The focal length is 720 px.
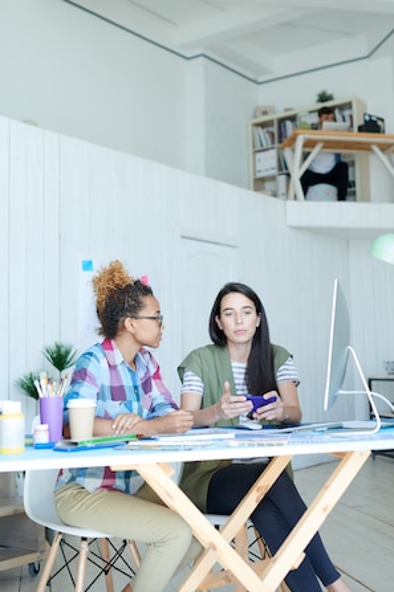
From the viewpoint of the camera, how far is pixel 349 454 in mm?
1797

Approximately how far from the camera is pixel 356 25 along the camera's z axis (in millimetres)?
7289

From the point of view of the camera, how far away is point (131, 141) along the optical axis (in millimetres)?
6577

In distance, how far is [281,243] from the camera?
6.38 metres

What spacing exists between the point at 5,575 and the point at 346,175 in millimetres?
5055

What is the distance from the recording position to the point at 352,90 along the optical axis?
7513 mm

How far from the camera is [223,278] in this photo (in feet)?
19.1

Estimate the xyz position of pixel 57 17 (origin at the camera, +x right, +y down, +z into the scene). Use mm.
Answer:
(-1154, -2311, 6033)

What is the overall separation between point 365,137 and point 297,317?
177cm

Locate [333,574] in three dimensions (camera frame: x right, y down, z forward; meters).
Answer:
(0.40, 0.82, 2.11)

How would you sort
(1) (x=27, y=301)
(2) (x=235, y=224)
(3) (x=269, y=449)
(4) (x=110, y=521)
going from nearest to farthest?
(3) (x=269, y=449) → (4) (x=110, y=521) → (1) (x=27, y=301) → (2) (x=235, y=224)

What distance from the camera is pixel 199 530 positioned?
5.75 feet

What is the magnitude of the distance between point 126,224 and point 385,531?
8.41 feet

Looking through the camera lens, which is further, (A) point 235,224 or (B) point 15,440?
(A) point 235,224

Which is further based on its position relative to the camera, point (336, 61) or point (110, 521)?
point (336, 61)

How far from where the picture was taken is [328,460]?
673cm

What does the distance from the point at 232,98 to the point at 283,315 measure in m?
2.62

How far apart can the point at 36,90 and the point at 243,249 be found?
2.09 m

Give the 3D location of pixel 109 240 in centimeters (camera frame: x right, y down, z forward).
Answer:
(-58, -37, 482)

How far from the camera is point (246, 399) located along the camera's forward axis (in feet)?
6.99

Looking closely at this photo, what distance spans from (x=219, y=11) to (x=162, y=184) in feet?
7.98

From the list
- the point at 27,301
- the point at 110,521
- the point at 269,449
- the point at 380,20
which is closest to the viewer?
the point at 269,449

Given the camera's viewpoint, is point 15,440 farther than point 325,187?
No
